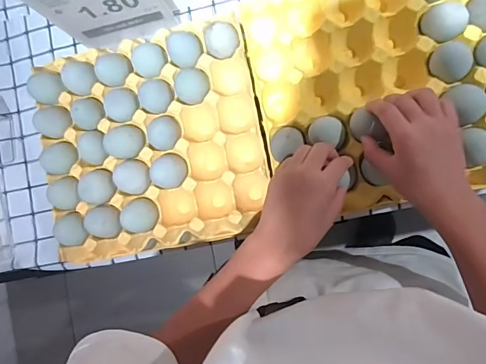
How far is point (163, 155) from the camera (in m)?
0.479
